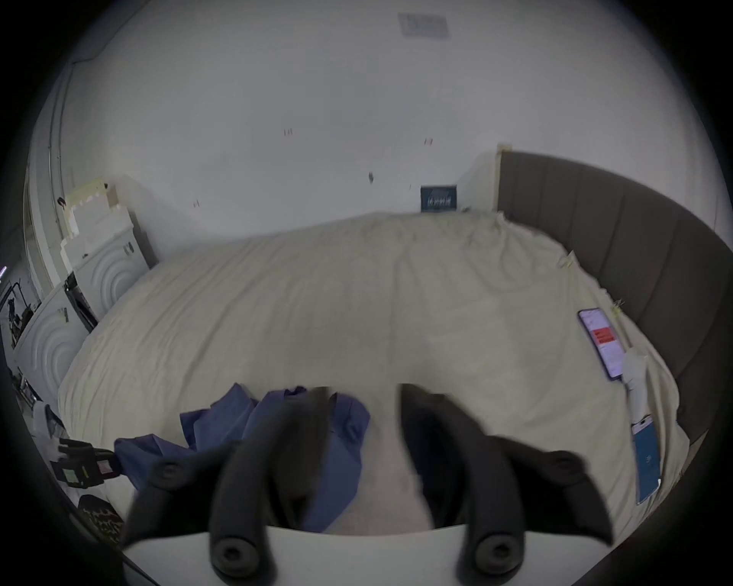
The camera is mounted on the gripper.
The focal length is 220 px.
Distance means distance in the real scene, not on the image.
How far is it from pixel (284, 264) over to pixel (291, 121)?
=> about 0.682 metres
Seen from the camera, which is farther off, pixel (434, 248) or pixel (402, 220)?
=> pixel (402, 220)
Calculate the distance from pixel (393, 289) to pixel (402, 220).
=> about 0.463 metres
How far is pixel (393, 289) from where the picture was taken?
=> about 0.451 metres
